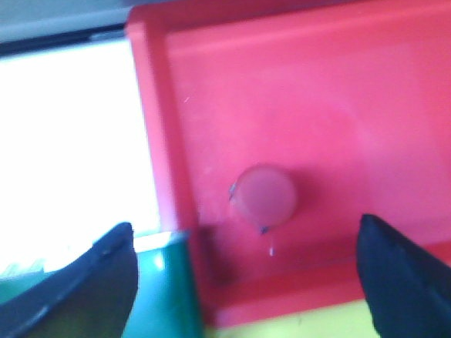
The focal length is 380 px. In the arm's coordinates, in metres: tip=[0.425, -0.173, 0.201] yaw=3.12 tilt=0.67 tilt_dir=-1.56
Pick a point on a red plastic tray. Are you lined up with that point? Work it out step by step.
Red plastic tray: pixel (350, 80)
Going straight down, the gripper lands at: (257, 258)
Error right in the image ≈ 0.081 m
Error up in the image ≈ 0.139 m
Image right, in the arm's axes = (cos(yaw), sin(yaw)) = (cos(3.12), sin(3.12)) = (-1.000, 0.022)
Image up, in the arm's axes = (-sin(yaw), cos(yaw)) = (-0.022, -1.000)
Move = error right · image right + error up · image up = 0.081 · (-1.000, 0.022) + 0.139 · (-0.022, -1.000) = (-0.084, -0.137) m
Target = tip + move = (0.425, -0.173) + (-0.084, -0.137) = (0.341, -0.310) m
Distance to move = √((-0.084)² + (-0.137)²) = 0.161 m
Lined up (within 0.02 m)? 0.161 ≥ 0.02, so no
